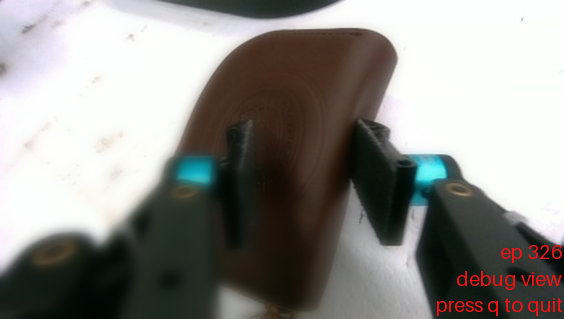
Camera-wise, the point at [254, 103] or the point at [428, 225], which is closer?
The point at [428, 225].
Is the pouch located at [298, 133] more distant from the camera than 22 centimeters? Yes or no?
No.
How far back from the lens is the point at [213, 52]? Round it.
Roughly 21 centimeters.
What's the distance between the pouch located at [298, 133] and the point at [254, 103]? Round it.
Roughly 3 centimeters.
